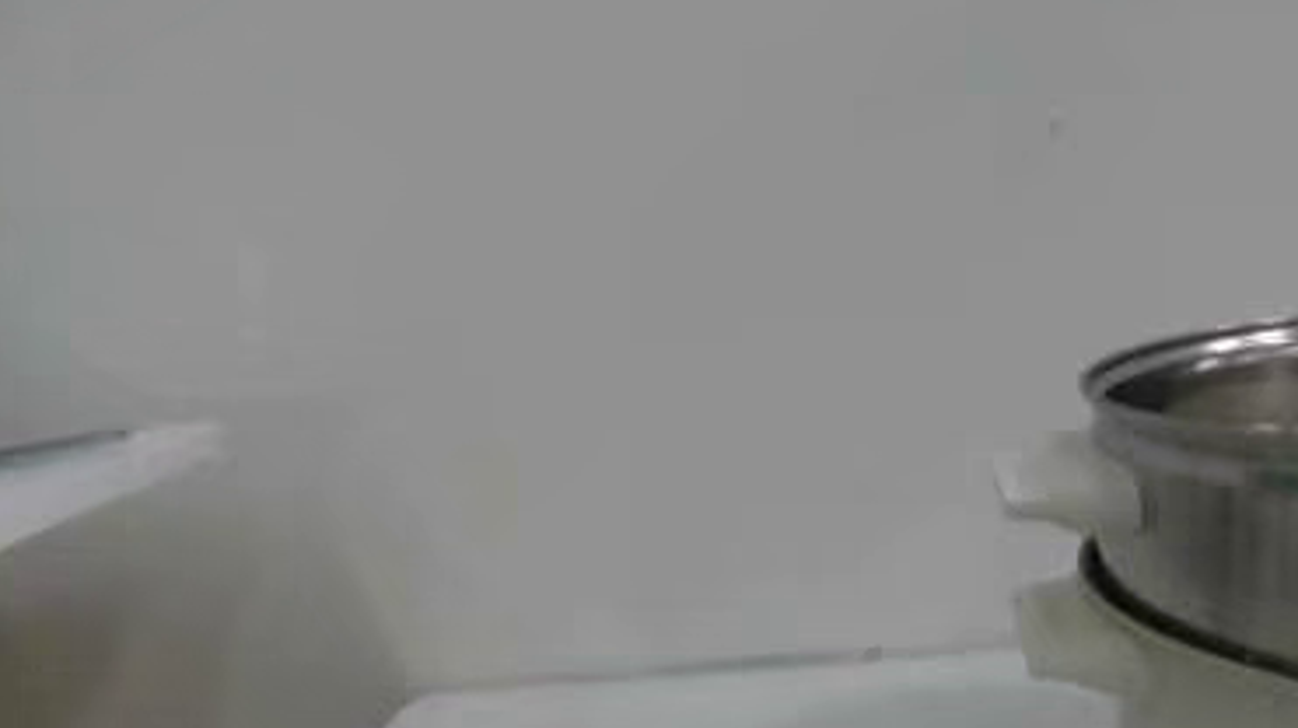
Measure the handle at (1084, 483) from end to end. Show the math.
True size ~ 4.8 cm
Edges: (998, 483), (1135, 483)
Apparent size = 1135 - 998 = 137 px
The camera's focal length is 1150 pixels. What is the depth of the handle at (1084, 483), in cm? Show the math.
Depth = focal length * true size / apparent size = 1150 * 4.8 / 137 = 40.3 cm
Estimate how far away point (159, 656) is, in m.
0.788
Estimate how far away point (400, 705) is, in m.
0.791
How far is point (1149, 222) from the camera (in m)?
0.682
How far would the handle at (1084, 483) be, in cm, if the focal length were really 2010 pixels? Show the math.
Depth = focal length * true size / apparent size = 2010 * 4.8 / 137 = 70.4 cm
